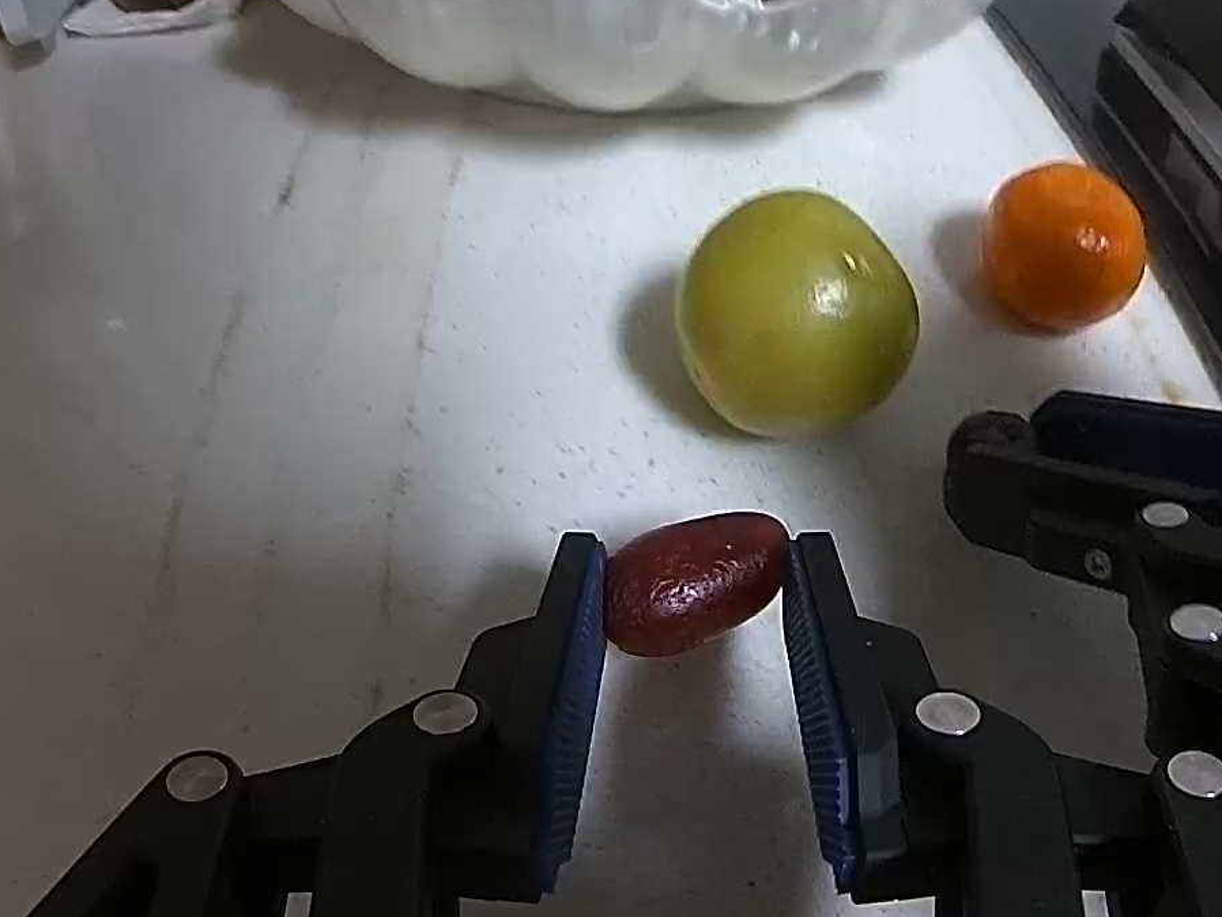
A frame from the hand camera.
To push the orange near <1062, 233> off the nearer of the photo's left and right edges, which side of it do I poke, left or right? Answer in JSON. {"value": "left"}
Using screen coordinates where y increases downward, is the dy needed to move a cursor from the red date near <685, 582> to the green apple negative or positive? Answer in JSON. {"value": "negative"}
If the green apple were pushed directly toward the centre of the photo, which way would it move in the image, right or left? Answer in JSON. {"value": "left"}
Of the two ends of the x-interval covering the orange near <1062, 233> and the red date, which, left or right, is set by the orange near <1062, 233>? Answer in JSON. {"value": "right"}
Say someone nudges the green apple straight away from the middle of the picture. Would it slide right or left? Answer in JSON. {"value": "right"}
